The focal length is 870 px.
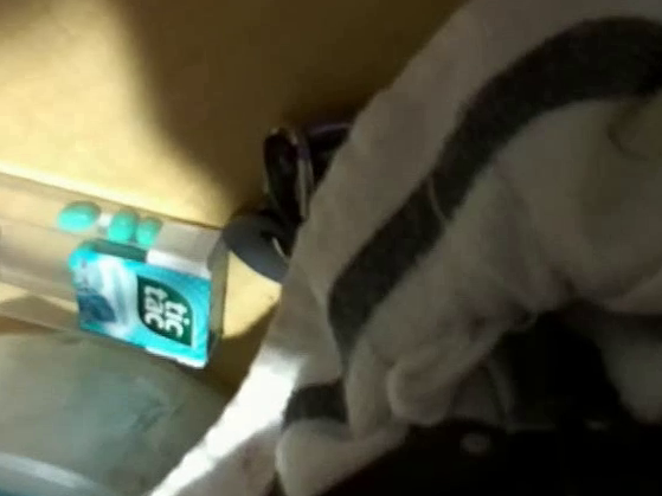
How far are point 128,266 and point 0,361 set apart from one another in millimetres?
54

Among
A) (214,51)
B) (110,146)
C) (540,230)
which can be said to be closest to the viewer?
(540,230)

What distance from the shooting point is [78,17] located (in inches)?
8.61

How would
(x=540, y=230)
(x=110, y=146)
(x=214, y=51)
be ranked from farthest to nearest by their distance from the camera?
(x=110, y=146) > (x=214, y=51) > (x=540, y=230)

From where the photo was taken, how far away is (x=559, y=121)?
0.456 ft

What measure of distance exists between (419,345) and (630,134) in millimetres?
49

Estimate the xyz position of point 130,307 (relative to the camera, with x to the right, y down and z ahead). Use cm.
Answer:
(-5.7, 1.7, 26.1)

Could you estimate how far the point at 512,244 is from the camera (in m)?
0.14

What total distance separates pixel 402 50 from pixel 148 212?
92 mm

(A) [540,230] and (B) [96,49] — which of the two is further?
(B) [96,49]

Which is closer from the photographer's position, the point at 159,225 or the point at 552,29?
the point at 552,29

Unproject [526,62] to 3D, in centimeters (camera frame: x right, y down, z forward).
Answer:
(3.3, -3.1, 14.5)

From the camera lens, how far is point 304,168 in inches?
8.22

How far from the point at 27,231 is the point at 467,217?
0.17 m

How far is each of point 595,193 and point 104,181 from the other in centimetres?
15.6

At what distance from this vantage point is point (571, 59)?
141mm

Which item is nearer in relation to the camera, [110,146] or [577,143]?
[577,143]

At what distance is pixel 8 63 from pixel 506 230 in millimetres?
149

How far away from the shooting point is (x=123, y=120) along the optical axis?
23.6 cm

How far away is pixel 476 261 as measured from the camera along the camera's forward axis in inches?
5.58

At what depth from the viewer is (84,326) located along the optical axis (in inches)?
10.70

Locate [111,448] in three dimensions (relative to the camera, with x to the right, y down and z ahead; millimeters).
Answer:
(-59, 55, 244)

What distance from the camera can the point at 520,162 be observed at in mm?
140
